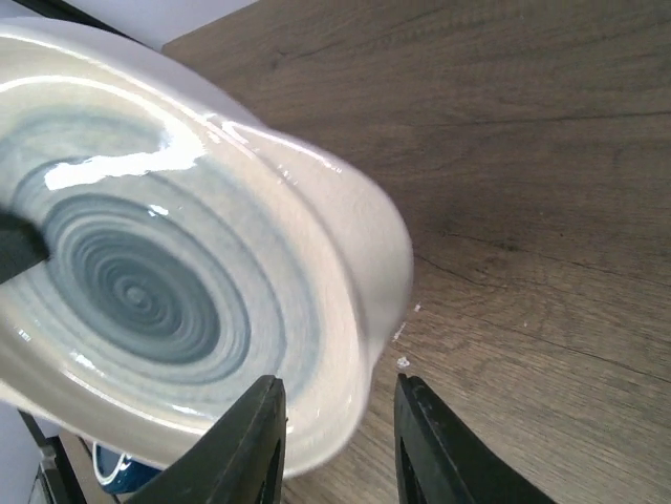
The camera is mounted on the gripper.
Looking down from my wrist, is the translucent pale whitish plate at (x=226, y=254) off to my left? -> yes
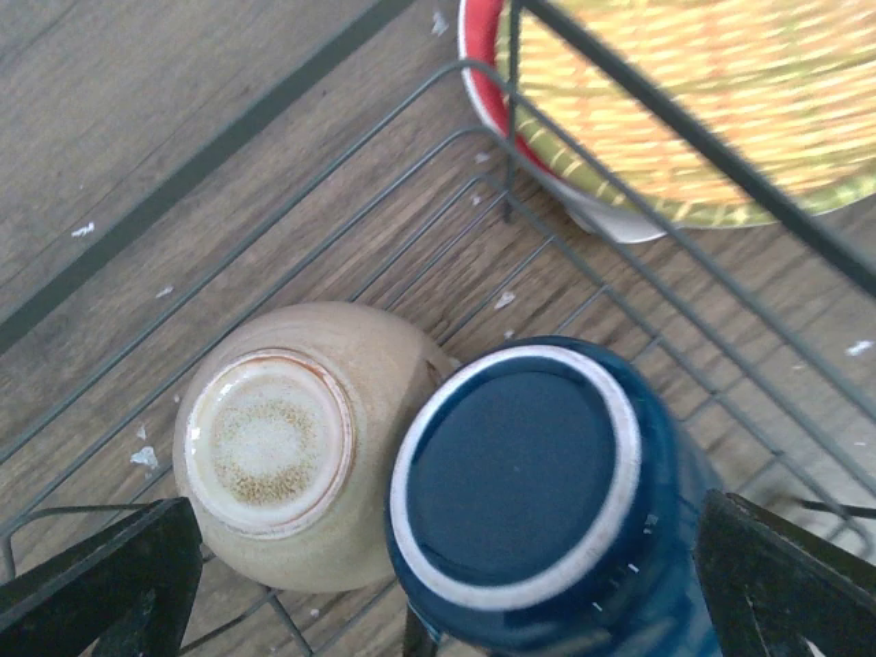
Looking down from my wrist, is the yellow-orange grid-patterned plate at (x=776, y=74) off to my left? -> no
